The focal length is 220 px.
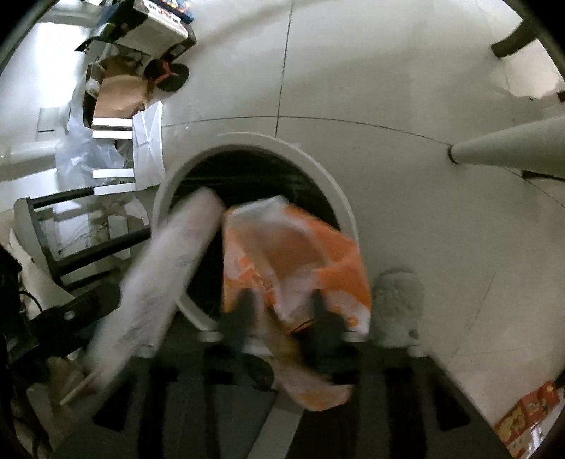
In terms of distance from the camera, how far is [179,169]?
22.0 cm

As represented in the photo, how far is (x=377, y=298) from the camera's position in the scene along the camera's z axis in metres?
0.476

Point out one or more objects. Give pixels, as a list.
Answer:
- orange snack bag (297, 246)

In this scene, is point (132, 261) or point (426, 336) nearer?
point (426, 336)

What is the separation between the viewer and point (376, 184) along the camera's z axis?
0.448 m

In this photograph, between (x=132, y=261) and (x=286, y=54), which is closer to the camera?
(x=286, y=54)

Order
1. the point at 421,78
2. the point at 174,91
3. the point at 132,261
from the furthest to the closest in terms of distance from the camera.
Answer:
the point at 132,261
the point at 174,91
the point at 421,78

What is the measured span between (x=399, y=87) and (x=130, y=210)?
2.941 ft

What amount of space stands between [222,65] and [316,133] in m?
0.344

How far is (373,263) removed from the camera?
1.591ft

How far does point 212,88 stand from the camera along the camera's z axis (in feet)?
1.577

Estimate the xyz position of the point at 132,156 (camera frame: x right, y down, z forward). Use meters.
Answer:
(-0.499, -0.260, 0.567)

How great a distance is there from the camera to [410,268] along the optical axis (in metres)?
0.464

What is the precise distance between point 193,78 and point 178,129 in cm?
16.5

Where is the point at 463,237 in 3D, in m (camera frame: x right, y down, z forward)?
(0.457, 0.006, 0.412)

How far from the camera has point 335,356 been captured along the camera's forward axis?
73 millimetres

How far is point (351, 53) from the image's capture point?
384 millimetres

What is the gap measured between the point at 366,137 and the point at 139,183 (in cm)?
65.7
